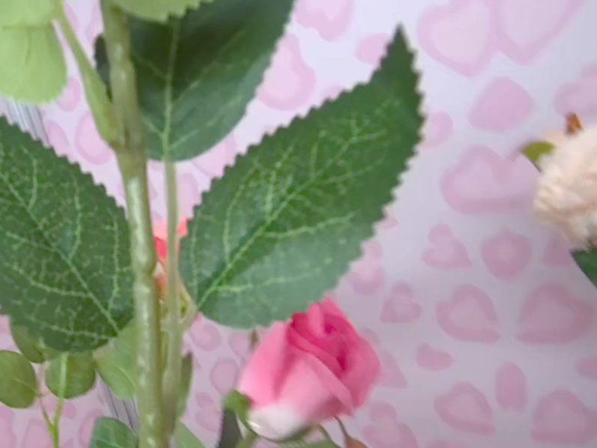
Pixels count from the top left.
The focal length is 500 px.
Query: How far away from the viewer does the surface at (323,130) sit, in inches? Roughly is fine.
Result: In camera coordinates, the surface at (323,130) has a depth of 3 inches.
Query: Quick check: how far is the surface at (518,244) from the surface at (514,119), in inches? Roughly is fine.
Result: The real-world distance between the surface at (518,244) and the surface at (514,119) is approximately 4 inches.
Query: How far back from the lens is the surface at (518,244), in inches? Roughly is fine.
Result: Relative to the camera, the surface at (518,244) sits at a depth of 23 inches.
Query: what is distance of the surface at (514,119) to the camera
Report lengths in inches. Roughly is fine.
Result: The depth of the surface at (514,119) is 22 inches.
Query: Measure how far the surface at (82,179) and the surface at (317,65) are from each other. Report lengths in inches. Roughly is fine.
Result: The actual distance between the surface at (82,179) and the surface at (317,65) is close to 21 inches.
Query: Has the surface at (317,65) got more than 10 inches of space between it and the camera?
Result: Yes.
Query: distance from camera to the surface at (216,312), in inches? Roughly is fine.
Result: The surface at (216,312) lies at roughly 3 inches from the camera.
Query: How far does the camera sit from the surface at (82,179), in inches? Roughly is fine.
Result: Relative to the camera, the surface at (82,179) sits at a depth of 3 inches.
